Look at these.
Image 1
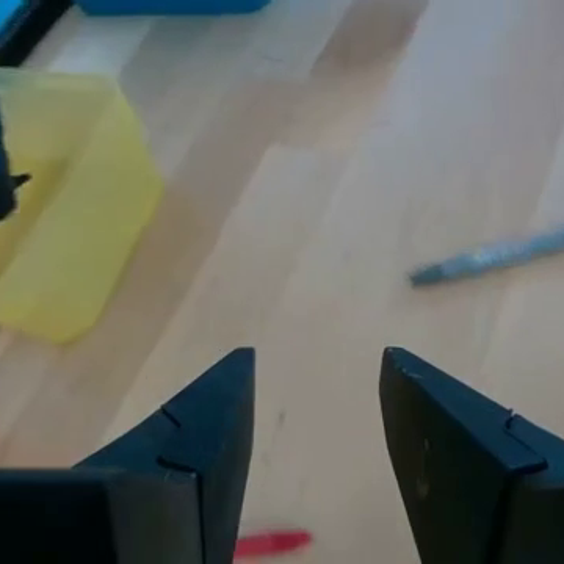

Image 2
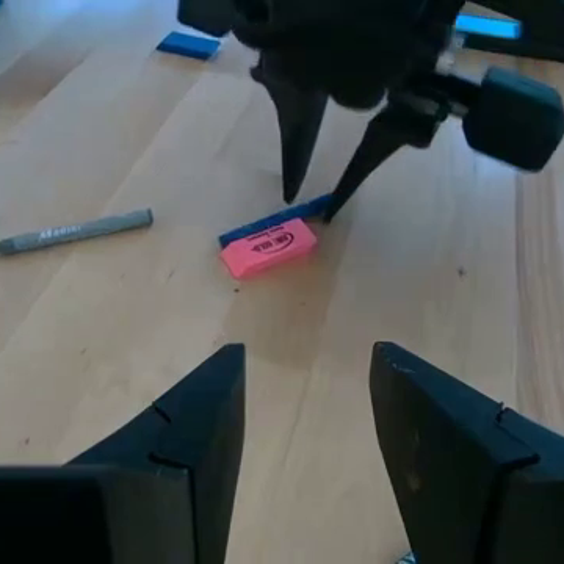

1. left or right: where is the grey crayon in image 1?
right
